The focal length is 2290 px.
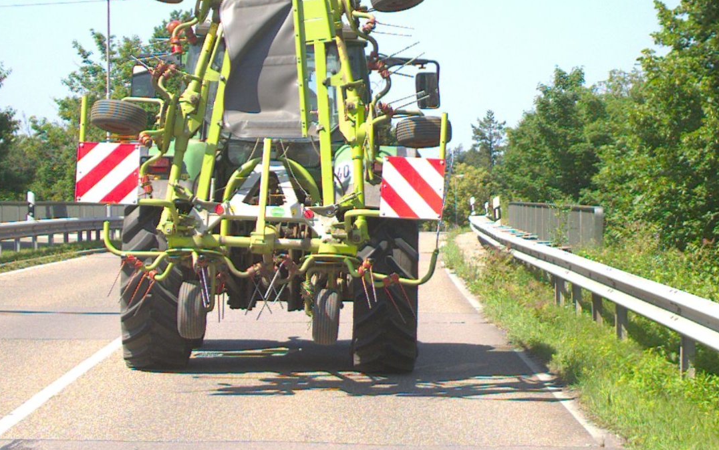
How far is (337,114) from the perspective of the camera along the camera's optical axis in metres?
15.9

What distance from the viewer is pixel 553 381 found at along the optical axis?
58.3 ft

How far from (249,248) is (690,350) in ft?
14.1

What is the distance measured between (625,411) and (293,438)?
7.79 feet

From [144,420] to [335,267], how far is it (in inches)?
77.0

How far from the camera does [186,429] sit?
14027 millimetres

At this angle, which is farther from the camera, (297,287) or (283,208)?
(283,208)

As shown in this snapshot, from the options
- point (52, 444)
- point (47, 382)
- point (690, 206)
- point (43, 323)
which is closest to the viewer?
point (52, 444)

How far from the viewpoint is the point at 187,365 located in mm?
17434

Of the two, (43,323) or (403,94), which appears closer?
(403,94)

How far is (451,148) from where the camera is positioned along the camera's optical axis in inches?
623

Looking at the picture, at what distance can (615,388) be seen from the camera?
52.9 feet

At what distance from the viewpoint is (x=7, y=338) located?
69.9 feet

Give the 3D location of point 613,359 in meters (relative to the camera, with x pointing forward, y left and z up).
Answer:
(18.56, -2.06, -1.08)

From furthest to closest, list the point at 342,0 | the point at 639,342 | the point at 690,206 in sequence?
the point at 690,206 → the point at 639,342 → the point at 342,0

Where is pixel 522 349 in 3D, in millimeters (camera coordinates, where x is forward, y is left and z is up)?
(20982, -1487, -1132)

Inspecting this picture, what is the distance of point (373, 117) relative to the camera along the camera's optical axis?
1585 centimetres

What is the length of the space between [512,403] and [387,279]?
48.4 inches

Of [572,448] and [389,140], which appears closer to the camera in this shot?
[572,448]

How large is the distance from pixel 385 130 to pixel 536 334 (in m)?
6.23

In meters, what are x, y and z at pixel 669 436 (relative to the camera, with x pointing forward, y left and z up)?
(13.12, -1.77, -1.20)

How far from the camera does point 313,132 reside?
1502 centimetres

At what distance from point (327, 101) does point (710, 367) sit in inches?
139
